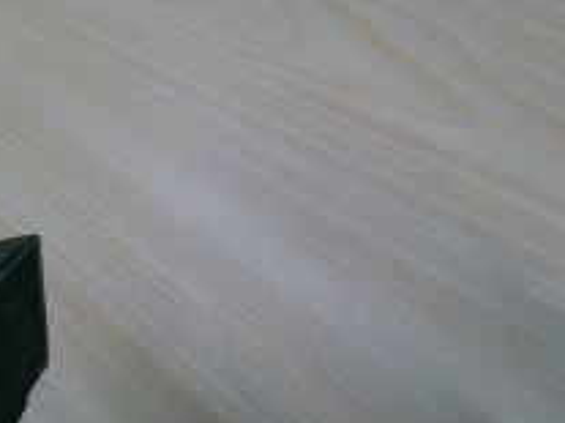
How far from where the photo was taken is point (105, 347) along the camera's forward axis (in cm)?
13.1

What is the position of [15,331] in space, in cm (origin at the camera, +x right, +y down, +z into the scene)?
(-3.6, 1.6, 7.8)

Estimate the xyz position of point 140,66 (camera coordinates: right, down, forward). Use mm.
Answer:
(-44, -45, 182)

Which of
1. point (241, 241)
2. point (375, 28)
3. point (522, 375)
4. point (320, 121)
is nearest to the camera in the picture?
point (522, 375)

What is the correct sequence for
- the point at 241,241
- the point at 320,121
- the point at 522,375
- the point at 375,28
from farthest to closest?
the point at 375,28
the point at 320,121
the point at 241,241
the point at 522,375

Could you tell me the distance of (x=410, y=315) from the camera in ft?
0.440

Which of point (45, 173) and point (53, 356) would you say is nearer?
point (53, 356)

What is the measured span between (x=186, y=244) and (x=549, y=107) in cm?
10.6

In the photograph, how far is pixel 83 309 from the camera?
0.137m

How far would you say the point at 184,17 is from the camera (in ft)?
0.638

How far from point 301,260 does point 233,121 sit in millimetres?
49

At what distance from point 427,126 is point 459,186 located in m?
0.021

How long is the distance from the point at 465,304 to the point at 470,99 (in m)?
0.064

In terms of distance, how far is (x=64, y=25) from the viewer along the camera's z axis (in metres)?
0.195

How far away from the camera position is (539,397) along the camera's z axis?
0.405 feet

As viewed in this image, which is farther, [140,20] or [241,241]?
[140,20]

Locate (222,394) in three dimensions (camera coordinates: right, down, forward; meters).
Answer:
(-0.013, 0.039, 0.125)

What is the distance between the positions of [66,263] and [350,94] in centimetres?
9.1

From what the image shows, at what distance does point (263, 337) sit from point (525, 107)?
9.8 centimetres

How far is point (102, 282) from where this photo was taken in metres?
0.141

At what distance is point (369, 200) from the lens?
5.98 inches

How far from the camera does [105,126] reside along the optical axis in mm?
169

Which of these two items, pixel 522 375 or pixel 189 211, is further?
pixel 189 211
